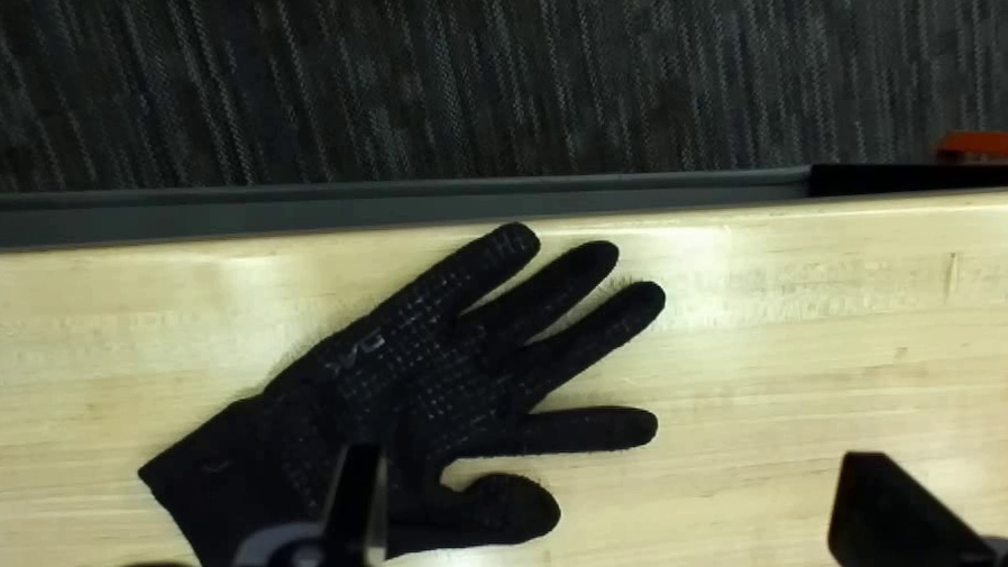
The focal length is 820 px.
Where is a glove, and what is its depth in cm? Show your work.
Pixel: (423, 383)
Edges: (358, 320), (507, 542)
Size in the image = √((507 - 358)² + (542 - 320)²) = 267 px
Actual size ≈ 12.1 cm
Depth = focal length · actual size / size in the image = 820 · 12.1 / 267 = 37.2 cm
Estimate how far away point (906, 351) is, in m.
0.40
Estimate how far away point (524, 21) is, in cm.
110.8
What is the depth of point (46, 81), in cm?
104.4
